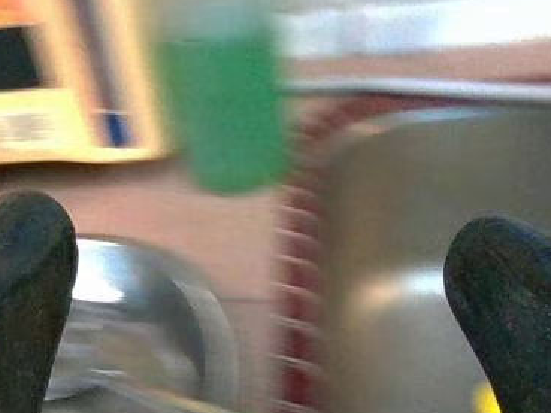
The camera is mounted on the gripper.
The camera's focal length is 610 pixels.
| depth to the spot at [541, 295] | 8 cm |
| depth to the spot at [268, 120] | 30 cm |
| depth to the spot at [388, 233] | 42 cm |
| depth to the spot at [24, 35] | 27 cm |
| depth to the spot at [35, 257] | 8 cm |
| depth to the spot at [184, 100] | 29 cm |
